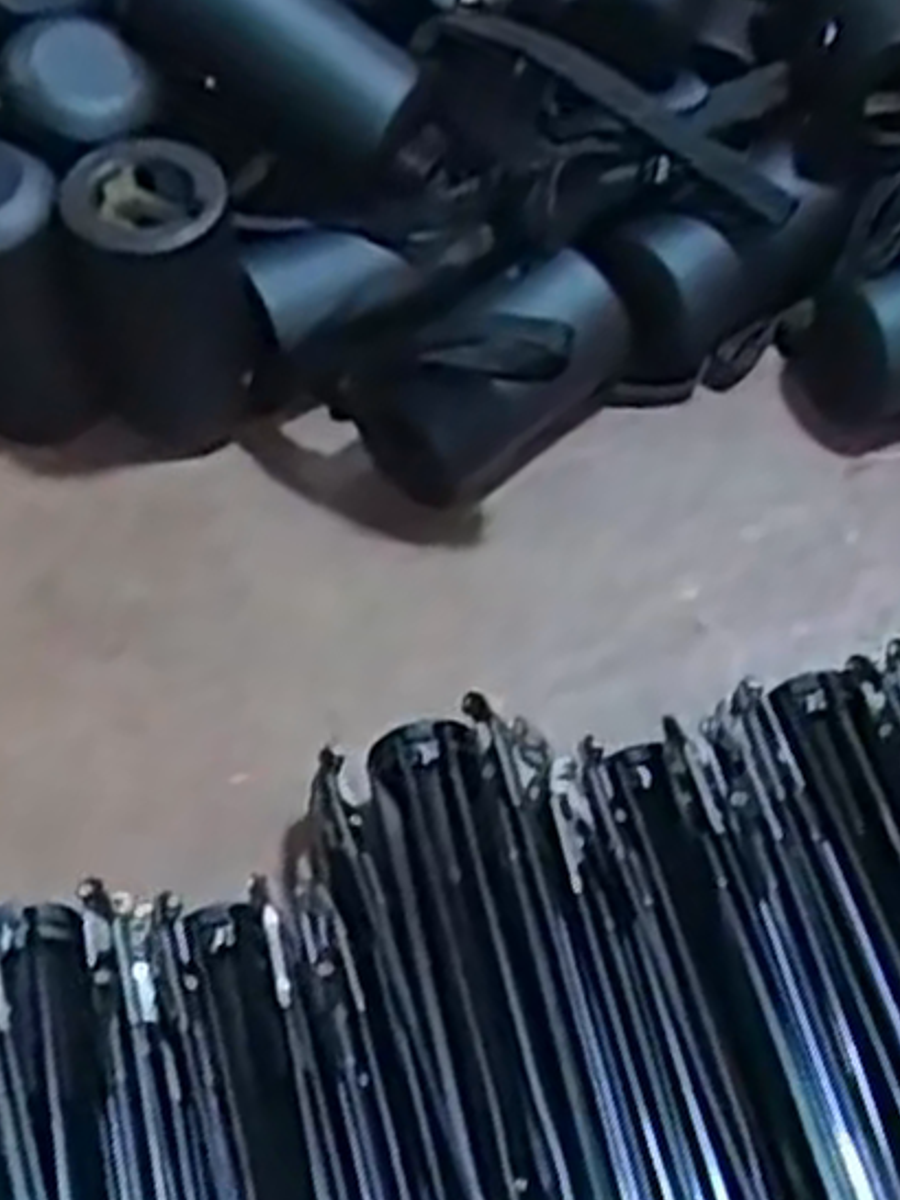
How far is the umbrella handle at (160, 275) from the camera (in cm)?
36.9
